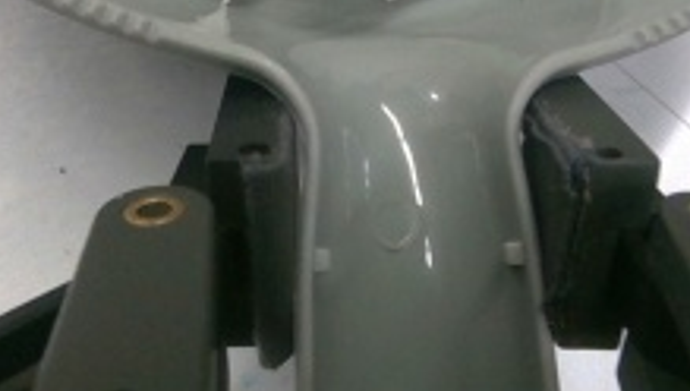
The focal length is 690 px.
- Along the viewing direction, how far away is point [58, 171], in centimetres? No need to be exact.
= 12
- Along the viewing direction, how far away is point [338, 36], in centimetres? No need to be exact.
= 11
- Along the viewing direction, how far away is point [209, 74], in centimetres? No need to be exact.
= 13
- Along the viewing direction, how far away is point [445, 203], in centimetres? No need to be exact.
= 9
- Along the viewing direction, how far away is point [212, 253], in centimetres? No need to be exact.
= 7
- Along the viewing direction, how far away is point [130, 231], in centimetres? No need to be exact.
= 7
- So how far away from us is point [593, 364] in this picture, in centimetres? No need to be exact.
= 13
